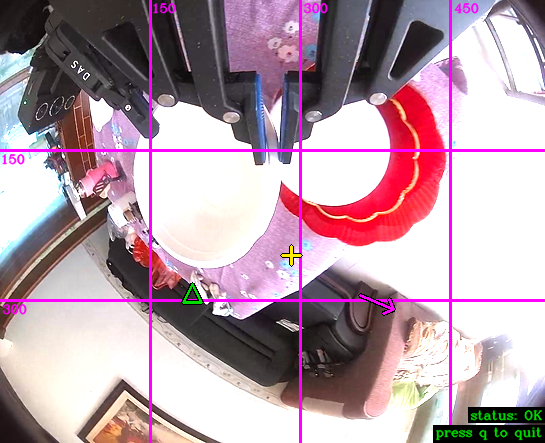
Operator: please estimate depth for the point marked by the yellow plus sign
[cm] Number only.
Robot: 37.5
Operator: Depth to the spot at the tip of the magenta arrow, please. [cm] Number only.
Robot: 111.3
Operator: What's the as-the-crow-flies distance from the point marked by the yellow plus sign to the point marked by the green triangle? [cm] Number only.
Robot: 128.9
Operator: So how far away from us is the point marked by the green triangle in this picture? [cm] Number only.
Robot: 137.8
